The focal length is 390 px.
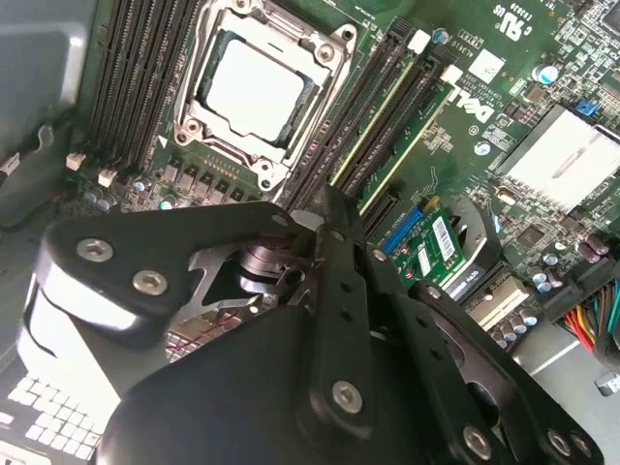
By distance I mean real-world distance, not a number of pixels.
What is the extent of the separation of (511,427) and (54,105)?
256mm

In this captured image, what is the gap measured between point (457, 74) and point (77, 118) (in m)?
0.214

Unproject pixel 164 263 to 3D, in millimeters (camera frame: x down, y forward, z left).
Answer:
(7, 81, 31)

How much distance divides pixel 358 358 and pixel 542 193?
180mm

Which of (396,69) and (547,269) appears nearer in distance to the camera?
(396,69)

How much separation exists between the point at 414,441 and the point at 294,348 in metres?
0.028

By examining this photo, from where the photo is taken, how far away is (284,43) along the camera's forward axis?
0.615 ft

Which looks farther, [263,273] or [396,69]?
[396,69]

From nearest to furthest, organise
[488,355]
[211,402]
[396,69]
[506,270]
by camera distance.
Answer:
1. [211,402]
2. [488,355]
3. [396,69]
4. [506,270]

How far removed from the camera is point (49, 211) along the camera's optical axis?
24.7cm

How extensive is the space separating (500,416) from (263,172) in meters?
0.172

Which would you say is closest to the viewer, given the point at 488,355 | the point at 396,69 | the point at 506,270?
the point at 488,355

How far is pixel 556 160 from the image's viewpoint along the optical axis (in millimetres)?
193

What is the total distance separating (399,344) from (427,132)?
0.484ft

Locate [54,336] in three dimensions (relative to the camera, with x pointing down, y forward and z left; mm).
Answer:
(21, 74, 50)

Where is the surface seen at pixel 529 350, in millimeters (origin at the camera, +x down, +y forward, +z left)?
(83, 261, -152)

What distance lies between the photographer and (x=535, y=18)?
0.574 ft

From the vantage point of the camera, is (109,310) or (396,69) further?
(396,69)

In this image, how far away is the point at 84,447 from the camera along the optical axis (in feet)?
0.609

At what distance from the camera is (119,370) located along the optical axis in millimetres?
69

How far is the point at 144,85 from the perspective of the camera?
0.210 meters

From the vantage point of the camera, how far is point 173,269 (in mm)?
81

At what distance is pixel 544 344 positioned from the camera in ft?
0.828
